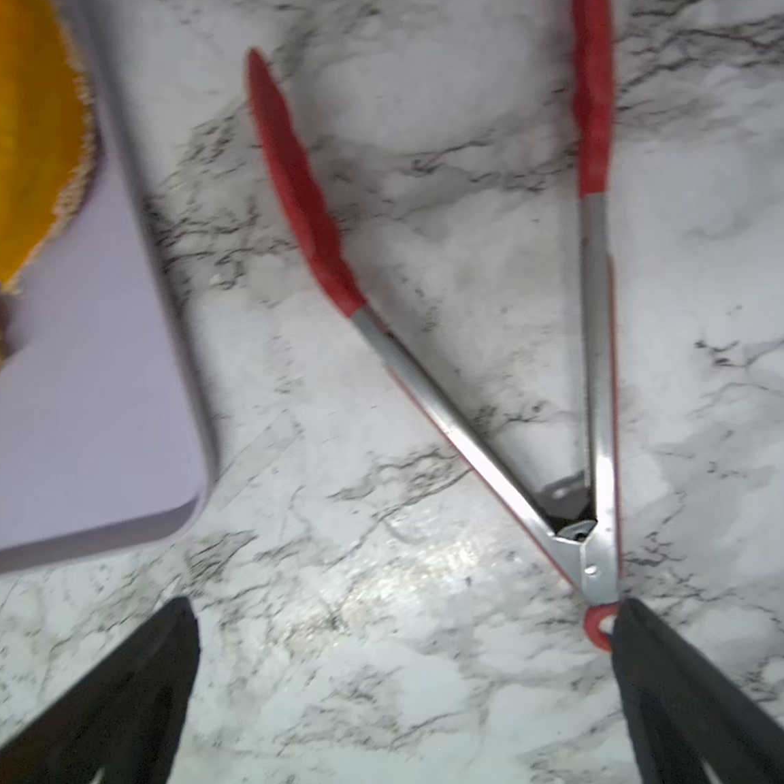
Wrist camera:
**Which side of the fingers is the lilac tray at pixel (74,459) on, and how far over in metres? Digits only. Use signs: + is right.**
-0.160

**How far must you still advance to be level with the lilac tray at pixel (74,459) in metres? Digits only.**
0.112

